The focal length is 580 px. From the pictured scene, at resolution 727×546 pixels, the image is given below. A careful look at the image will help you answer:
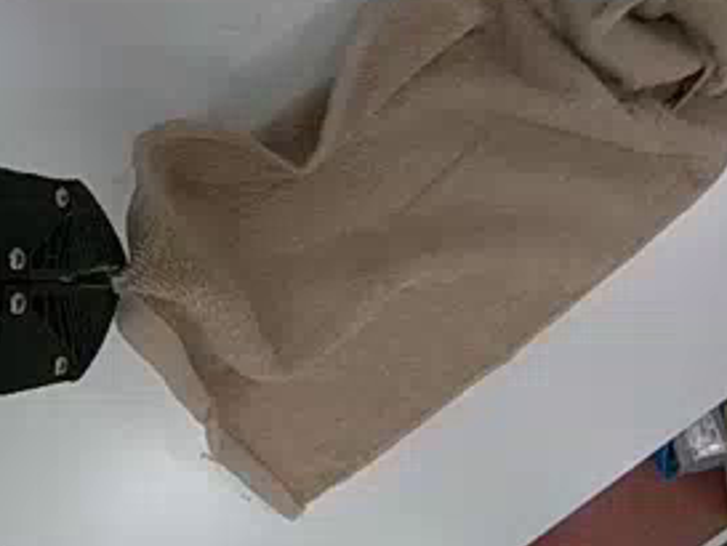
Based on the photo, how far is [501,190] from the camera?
355mm

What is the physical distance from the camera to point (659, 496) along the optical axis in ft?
7.730

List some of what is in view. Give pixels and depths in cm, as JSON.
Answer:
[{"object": "towel", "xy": [432, 241], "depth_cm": 34.3}]

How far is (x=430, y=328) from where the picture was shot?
15.22 inches

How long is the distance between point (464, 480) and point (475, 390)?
9.3cm

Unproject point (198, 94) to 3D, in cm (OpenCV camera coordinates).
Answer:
(-8.2, -8.9, 28.1)

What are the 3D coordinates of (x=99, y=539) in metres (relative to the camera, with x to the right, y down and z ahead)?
(-0.175, 0.177, 0.367)

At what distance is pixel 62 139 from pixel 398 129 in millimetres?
171

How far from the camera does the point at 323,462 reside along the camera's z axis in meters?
0.402

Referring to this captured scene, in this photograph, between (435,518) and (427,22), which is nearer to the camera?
(427,22)

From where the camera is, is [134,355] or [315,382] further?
[315,382]

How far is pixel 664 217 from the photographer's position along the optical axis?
0.408 meters

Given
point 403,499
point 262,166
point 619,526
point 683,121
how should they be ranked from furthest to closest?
point 619,526 > point 403,499 > point 683,121 > point 262,166

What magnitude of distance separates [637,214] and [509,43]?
0.506ft

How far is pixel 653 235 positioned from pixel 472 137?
167 mm

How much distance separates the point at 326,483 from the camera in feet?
1.344

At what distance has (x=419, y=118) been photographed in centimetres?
32.1

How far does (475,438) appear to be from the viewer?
18.64 inches
